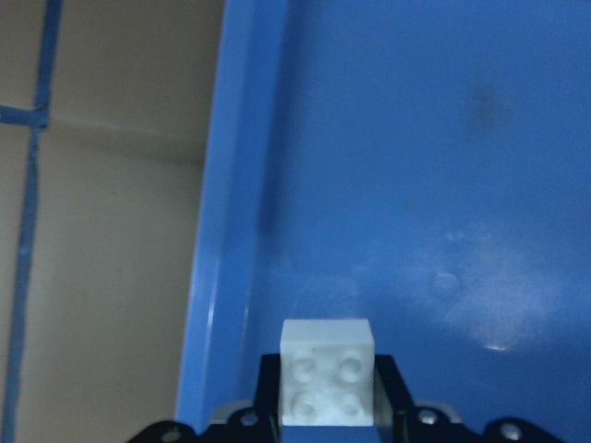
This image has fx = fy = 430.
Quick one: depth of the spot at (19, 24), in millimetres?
Roughly 221 millimetres
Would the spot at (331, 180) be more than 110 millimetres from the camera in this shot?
Yes
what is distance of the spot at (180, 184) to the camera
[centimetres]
Roughly 22.1 centimetres
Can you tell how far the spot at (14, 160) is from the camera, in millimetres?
Roughly 229 millimetres
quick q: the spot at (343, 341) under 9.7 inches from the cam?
Yes
